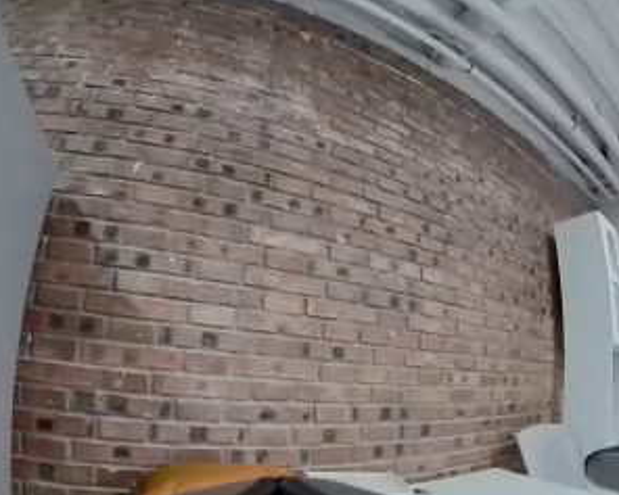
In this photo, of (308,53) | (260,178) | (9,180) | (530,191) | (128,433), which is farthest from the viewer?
(530,191)

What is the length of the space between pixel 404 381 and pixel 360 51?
1.393 metres

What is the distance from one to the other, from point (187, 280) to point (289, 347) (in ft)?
1.047

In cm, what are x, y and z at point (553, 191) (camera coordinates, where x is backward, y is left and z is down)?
(-194.4, -163.5, -45.5)

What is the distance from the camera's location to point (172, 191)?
2.669 feet

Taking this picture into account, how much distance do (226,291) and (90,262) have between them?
0.344 metres

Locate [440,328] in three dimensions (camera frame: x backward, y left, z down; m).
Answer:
(-1.069, -0.471, 0.274)

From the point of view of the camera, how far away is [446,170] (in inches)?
53.82

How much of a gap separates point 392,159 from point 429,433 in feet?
3.280

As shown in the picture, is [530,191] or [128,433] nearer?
[128,433]

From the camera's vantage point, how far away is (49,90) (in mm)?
758

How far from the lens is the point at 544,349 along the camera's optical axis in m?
1.382

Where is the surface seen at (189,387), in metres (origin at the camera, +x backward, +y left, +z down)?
(-0.667, 0.287, 0.325)

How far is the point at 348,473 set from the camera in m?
0.759

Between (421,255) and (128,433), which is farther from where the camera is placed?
(421,255)

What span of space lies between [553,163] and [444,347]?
6.427 feet

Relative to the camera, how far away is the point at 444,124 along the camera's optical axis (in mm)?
1490

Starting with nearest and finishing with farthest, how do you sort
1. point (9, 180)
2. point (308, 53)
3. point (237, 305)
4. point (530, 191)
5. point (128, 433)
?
point (9, 180) < point (128, 433) < point (237, 305) < point (308, 53) < point (530, 191)

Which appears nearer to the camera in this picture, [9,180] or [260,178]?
[9,180]

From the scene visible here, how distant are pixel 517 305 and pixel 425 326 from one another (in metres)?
0.650

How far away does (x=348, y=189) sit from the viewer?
107.1 centimetres

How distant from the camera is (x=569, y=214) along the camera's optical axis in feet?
6.551

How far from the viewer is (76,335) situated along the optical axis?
1.962ft
